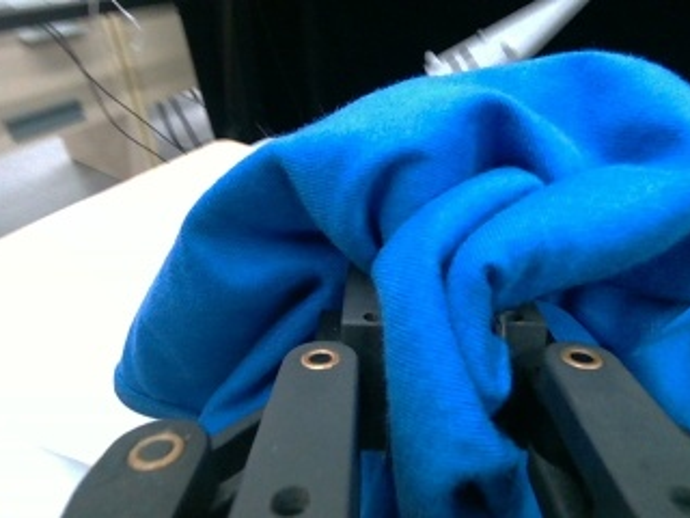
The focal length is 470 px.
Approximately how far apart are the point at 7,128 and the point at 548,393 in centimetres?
159.4

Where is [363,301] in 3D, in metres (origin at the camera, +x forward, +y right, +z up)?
(0.088, 0.004, -0.008)

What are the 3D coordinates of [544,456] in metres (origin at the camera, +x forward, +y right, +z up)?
(0.071, 0.031, -0.031)

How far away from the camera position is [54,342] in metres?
0.373

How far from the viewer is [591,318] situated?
0.092 m

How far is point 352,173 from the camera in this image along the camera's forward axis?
3.29 inches

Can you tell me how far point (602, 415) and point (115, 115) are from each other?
1.699 m

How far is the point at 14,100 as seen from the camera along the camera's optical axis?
50.73 inches

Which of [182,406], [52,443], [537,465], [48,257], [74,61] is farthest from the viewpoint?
[74,61]

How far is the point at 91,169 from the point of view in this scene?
1874mm

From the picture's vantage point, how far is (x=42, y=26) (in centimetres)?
123.8

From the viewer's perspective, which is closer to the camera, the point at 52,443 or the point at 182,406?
the point at 182,406

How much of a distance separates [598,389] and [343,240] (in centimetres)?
4.9

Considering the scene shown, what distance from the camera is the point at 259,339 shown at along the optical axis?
11.2 centimetres

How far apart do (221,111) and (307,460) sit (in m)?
1.737

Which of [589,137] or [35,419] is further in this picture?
[35,419]

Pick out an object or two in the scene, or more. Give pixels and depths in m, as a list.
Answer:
- cloth [475, 249]: 0.078 m

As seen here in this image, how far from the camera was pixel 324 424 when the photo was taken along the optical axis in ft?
0.199
